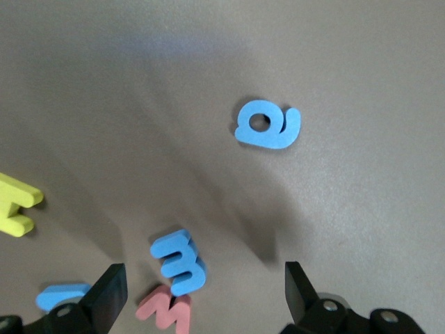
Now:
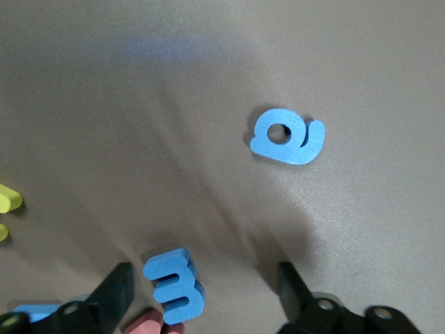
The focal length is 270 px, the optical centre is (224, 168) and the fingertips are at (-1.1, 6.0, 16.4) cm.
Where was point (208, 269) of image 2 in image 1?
[207, 246]
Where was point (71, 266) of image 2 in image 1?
[90, 251]
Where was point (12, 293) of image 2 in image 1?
[41, 276]
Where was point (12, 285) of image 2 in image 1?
[41, 269]
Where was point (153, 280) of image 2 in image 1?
[160, 258]
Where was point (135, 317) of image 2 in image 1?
[147, 292]
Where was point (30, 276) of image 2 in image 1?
[56, 261]
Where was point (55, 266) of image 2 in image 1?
[76, 251]
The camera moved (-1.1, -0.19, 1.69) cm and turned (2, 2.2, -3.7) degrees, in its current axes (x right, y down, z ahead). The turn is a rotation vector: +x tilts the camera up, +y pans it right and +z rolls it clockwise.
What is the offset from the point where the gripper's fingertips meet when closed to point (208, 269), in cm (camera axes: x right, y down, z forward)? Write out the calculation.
In image 1: (207, 246)
Lens distortion: small
Corrected for the turn = (207, 246) rotated by (-2, -2.2, 3.7) degrees = (191, 255)
Disparity in x = 191 - 208 = -17 px
Pixels from centre = 191 - 224 = -33 px
Depth = (focal length * move right - pixels from centre * move ahead) / disparity = (270 * (-1.1) - (-33) * 1.69) / (-17) = (-297 - (-55.77)) / (-17) = -241.23 / (-17) = 14.2 cm
Right of the camera = (x - centre x) * depth / focal length = (208 - 224) * 14.2 / 270 = -0.8 cm
Down from the camera = (y - centre y) * depth / focal length = (269 - 168) * 14.2 / 270 = 5.3 cm
Offset = (right, down, depth) - fingertips = (-0.8, 5.3, 14.2) - (-1.1, 6.0, 16.4) = (0.3, -0.7, -2.2) cm
Between the fingers? yes
